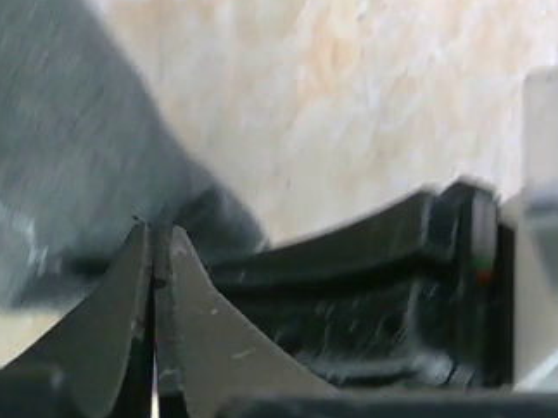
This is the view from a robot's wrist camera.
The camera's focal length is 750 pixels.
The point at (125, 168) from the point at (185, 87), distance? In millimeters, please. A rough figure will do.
~63 millimetres
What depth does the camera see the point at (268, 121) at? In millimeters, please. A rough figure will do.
~334 millimetres
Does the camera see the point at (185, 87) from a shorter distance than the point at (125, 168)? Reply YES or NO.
NO
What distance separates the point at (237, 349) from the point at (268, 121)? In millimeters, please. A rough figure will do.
~252 millimetres
